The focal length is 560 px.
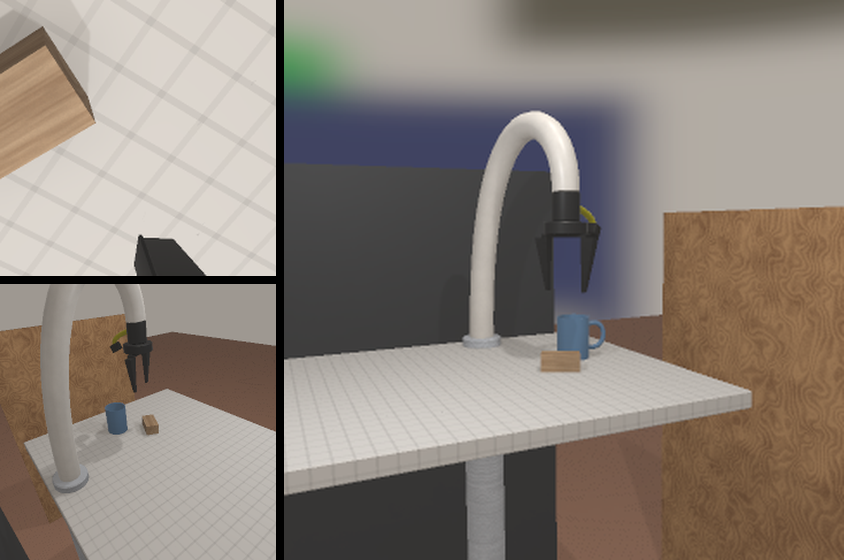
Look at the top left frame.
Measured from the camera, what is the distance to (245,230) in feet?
1.059

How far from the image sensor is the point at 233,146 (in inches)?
11.76

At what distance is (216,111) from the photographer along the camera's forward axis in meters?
0.288

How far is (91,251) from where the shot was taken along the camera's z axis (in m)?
0.311

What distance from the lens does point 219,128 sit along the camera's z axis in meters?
0.293

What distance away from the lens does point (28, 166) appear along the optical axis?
28.2cm

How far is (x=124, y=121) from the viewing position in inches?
11.08
